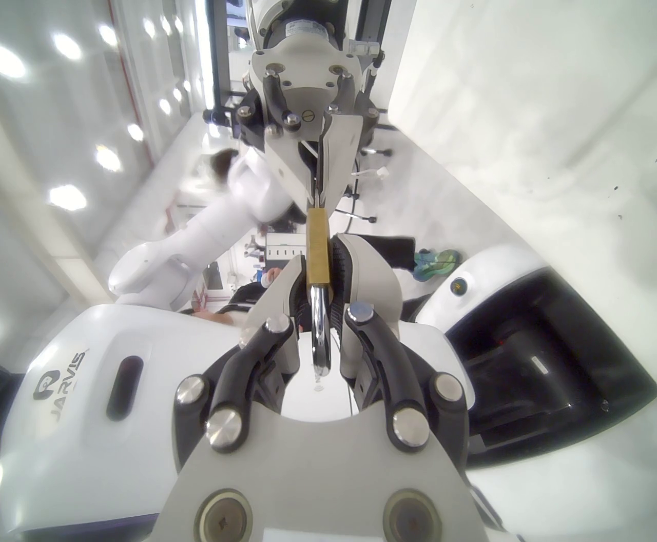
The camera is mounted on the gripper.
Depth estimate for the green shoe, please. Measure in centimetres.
111.6 cm
